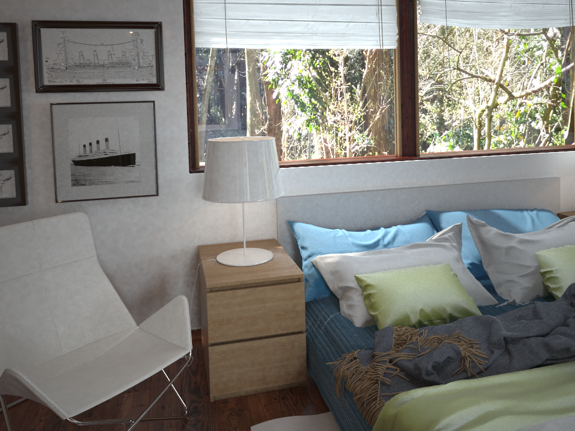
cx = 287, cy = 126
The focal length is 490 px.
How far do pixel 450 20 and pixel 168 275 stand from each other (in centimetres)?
227

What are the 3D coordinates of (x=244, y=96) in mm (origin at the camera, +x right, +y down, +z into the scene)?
(-249, -173, 2845)

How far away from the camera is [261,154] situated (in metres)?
2.26

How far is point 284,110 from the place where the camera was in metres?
2.90

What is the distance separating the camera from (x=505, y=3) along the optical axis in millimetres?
3194

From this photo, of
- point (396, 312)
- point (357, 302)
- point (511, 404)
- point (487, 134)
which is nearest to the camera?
point (511, 404)

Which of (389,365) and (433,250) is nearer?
(389,365)

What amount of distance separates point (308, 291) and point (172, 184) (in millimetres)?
905

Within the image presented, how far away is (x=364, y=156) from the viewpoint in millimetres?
3032

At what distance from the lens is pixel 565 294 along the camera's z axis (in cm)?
200

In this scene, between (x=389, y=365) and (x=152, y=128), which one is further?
(x=152, y=128)

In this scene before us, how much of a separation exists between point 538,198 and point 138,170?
2.46 m

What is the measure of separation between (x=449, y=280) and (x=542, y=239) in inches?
26.5

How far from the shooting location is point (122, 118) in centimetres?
252

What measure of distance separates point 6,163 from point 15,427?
115 centimetres

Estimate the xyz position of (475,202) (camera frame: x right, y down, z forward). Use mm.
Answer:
(1163, 467, 3024)

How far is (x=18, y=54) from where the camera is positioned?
2.40 m

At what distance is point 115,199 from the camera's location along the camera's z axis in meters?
2.56

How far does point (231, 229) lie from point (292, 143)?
24.2 inches

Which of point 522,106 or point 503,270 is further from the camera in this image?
point 522,106

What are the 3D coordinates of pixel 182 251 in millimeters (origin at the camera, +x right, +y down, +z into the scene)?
(-567, 678, 2654)

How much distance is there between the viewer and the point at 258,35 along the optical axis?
2791mm

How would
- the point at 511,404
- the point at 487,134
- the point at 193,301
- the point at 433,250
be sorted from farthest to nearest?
the point at 487,134 → the point at 193,301 → the point at 433,250 → the point at 511,404
